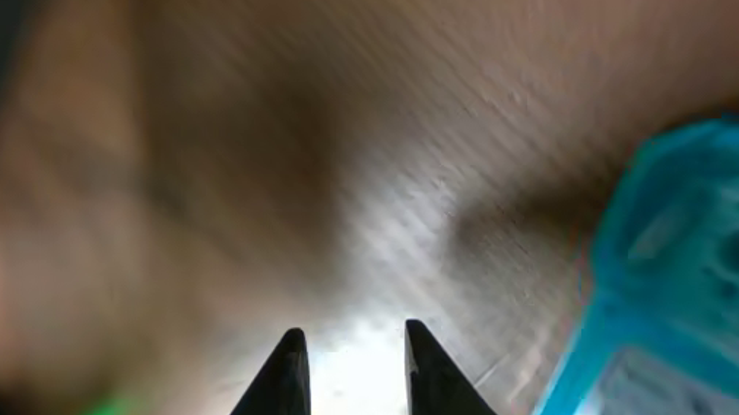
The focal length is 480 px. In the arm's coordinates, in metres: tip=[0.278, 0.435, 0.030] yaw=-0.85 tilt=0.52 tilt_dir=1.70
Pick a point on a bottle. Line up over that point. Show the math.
Bottle: pixel (698, 268)
Going straight down, the gripper lands at: (401, 304)
Error right in the image ≈ 0.064 m
Error up in the image ≈ 0.020 m
Image right, in the arm's axes = (cos(yaw), sin(yaw)) = (cos(-0.85), sin(-0.85)) = (0.660, -0.751)
Image up, in the arm's axes = (-sin(yaw), cos(yaw)) = (0.751, 0.660)
Move = error right × image right + error up × image up = 0.064 × (0.660, -0.751) + 0.020 × (0.751, 0.660) = (0.057, -0.035) m
New position = tip + move = (0.278, 0.435) + (0.057, -0.035) = (0.335, 0.400) m
Length of the move = √(0.057² + (-0.035)²) = 0.067 m
Lined up already (within 0.02 m)? 0.067 ≥ 0.02, so no
